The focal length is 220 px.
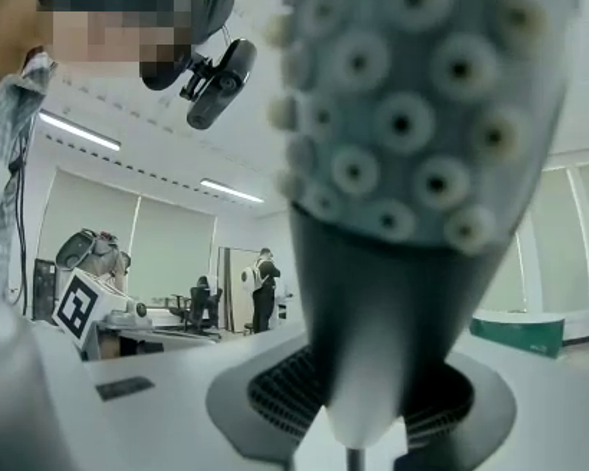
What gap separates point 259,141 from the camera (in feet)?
9.73

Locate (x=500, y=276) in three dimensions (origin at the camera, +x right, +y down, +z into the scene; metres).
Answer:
(2.930, 0.705, 2.219)

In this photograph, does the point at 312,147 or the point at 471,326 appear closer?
the point at 312,147

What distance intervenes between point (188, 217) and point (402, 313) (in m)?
5.66

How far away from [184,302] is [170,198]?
7.238ft

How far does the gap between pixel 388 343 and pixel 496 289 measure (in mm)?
3665

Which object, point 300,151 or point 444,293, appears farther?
point 300,151

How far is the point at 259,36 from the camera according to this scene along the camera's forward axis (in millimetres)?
1431

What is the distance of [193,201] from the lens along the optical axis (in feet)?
16.70

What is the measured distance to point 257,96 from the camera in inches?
84.49

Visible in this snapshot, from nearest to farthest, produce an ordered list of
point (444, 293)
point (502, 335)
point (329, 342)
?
point (444, 293)
point (329, 342)
point (502, 335)

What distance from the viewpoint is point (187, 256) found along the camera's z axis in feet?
16.34

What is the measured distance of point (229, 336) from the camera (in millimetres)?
4435

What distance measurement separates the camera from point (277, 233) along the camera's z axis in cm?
549.9

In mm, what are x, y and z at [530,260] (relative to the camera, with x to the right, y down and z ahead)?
(3170, 460, 1837)

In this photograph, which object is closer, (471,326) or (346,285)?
(346,285)

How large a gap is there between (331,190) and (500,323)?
2.86m

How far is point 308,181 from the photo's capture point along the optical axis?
0.11 m

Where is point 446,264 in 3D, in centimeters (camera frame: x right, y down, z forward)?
(5.5, 1.2, 6.7)

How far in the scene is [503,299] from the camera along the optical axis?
7.047ft

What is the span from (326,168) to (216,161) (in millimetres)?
3910

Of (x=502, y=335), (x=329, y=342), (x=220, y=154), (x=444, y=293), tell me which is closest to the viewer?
(x=444, y=293)

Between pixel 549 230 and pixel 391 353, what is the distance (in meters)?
3.75
